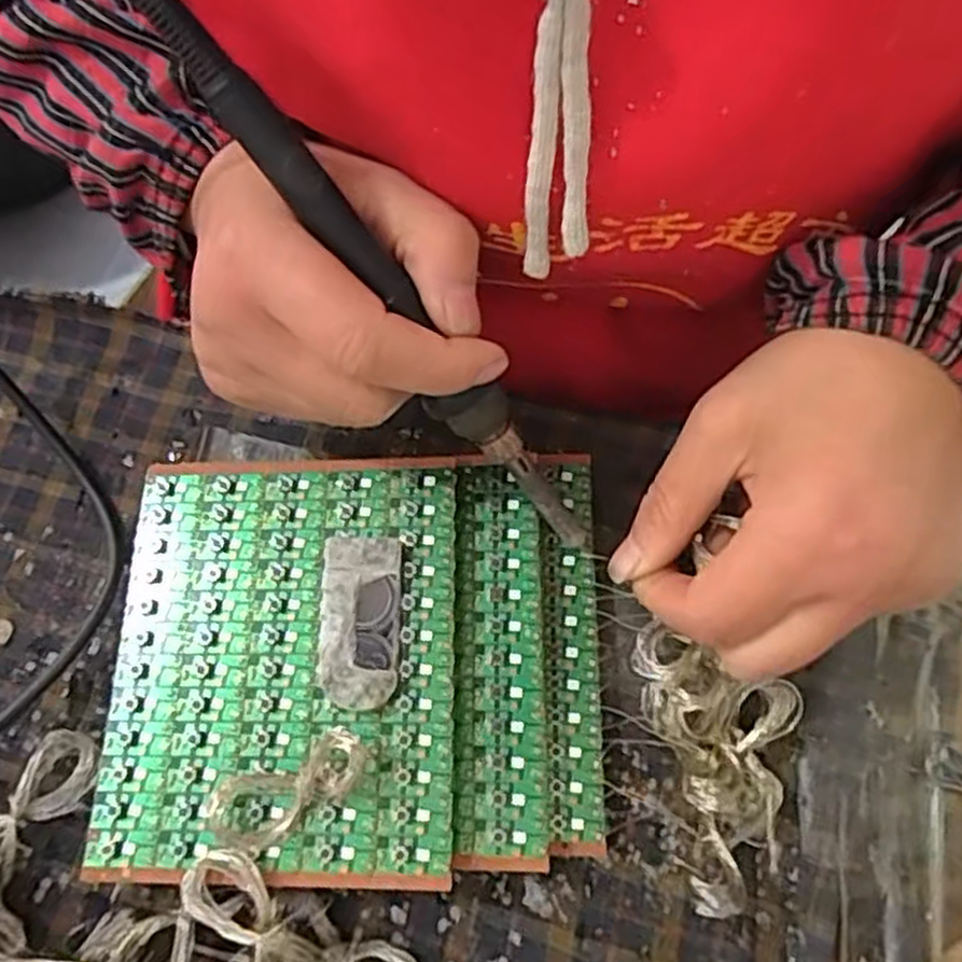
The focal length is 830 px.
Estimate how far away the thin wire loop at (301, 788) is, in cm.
24.0
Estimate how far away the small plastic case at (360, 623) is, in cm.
25.7
